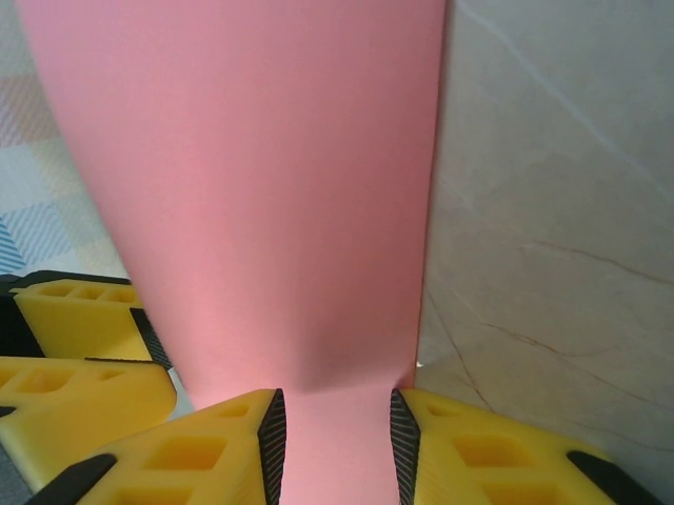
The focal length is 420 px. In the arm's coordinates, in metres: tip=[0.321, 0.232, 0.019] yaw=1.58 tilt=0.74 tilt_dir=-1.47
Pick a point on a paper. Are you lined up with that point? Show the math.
Paper: at (253, 168)
Going straight down, the gripper lands at: (355, 394)
Offset right in the image ~ -0.022 m
Offset up in the image ~ 0.051 m
Image right, in the arm's axes = (cos(yaw), sin(yaw)) = (cos(1.58), sin(1.58)) = (-0.009, 1.000)
Image up, in the arm's axes = (-sin(yaw), cos(yaw)) = (-1.000, -0.009)
Move = offset right * image right + offset up * image up = -0.022 * (-0.009, 1.000) + 0.051 * (-1.000, -0.009) = (-0.051, -0.022) m
Target = tip + move = (0.321, 0.232) + (-0.051, -0.022) = (0.270, 0.210) m
Distance to move = sqrt((-0.051)**2 + (-0.022)**2) = 0.056 m
Lined up (within 0.02 m)? 0.056 >= 0.02, so no
